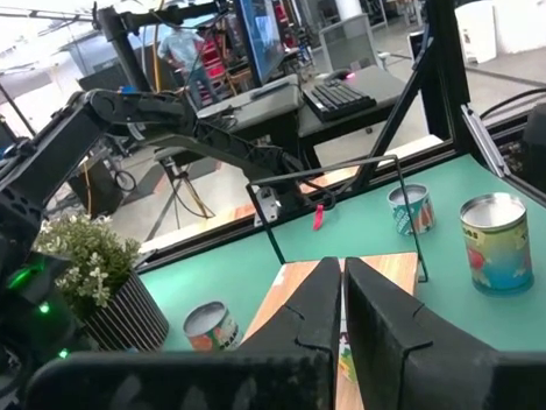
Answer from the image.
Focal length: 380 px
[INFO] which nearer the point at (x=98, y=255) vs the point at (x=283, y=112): point at (x=98, y=255)
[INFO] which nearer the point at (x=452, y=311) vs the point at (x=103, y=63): point at (x=452, y=311)
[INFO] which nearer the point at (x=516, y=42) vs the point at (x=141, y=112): point at (x=141, y=112)
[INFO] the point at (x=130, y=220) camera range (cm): 394.0
